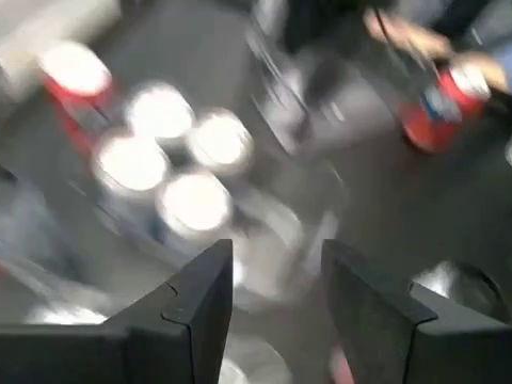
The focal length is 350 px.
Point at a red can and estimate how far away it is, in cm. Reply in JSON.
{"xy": [453, 100], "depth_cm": 50.2}
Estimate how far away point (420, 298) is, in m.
0.067
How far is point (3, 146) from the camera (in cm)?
44.6
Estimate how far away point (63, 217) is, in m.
0.415
